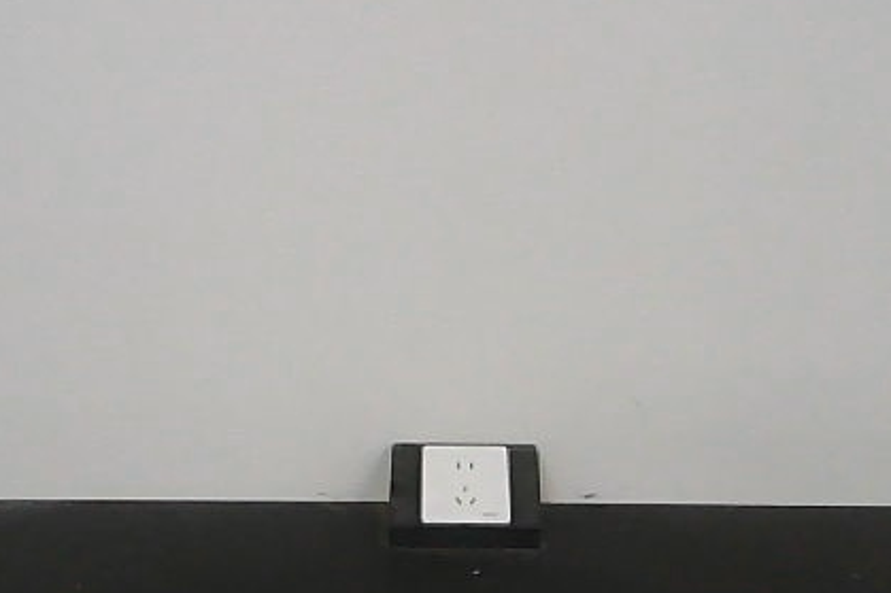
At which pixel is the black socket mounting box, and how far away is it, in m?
(526, 530), 0.992 m
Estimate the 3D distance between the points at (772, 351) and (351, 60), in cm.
47.9
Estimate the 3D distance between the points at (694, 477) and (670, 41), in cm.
41.8
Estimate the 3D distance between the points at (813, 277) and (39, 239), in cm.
72.7
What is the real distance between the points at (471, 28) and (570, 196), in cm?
16.9
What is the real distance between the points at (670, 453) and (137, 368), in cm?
53.5
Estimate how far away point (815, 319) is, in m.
1.00
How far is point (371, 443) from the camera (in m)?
1.06
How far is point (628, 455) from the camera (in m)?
1.05
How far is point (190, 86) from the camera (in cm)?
91.3
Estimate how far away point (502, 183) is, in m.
0.94
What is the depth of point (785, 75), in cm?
91.0
